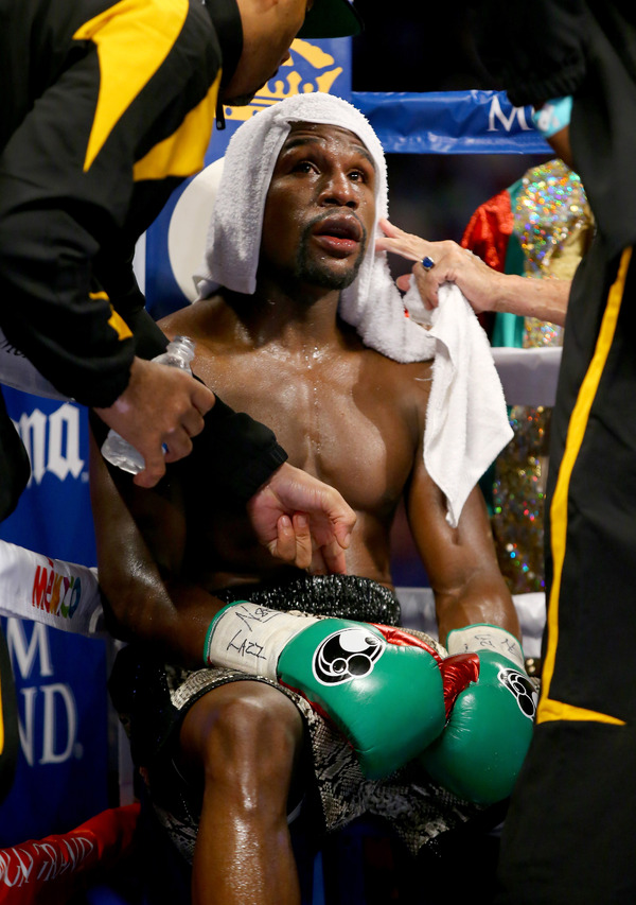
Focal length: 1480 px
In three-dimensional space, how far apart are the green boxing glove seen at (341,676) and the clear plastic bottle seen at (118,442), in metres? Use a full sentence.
The direct distance between the green boxing glove seen at (341,676) and the clear plastic bottle seen at (118,442) works out to 0.34m.
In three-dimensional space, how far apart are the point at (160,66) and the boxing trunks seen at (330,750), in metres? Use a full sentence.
The direct distance between the point at (160,66) and the boxing trunks seen at (330,750) works out to 0.76m.
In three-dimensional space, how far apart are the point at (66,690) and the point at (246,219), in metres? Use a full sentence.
The direct distance between the point at (66,690) and the point at (246,219) works out to 0.67m.
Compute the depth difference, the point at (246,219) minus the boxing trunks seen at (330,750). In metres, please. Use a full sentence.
Compared with the boxing trunks seen at (330,750), the point at (246,219) is farther from the lens by 0.37m.
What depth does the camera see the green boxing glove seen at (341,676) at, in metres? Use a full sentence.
From the viewpoint of this photo, the green boxing glove seen at (341,676) is 1.58m away.
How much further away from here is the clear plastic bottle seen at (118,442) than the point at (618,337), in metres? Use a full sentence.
Along the optical axis, the clear plastic bottle seen at (118,442) is offset behind the point at (618,337) by 0.29m.
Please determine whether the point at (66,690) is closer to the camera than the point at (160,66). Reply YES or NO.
NO
